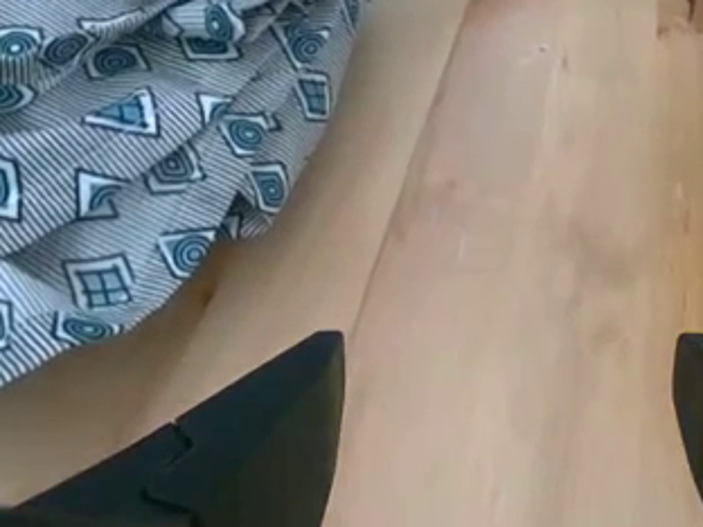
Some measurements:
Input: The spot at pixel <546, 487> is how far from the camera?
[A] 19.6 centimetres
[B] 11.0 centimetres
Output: A
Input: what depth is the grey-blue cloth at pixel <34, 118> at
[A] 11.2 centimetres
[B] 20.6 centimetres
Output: B
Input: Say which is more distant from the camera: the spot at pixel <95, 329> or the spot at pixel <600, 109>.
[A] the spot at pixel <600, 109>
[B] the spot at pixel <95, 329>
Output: A
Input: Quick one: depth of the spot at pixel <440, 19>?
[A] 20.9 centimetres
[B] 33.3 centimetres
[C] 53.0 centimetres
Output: B
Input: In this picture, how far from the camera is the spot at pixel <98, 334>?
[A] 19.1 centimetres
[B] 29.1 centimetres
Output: A
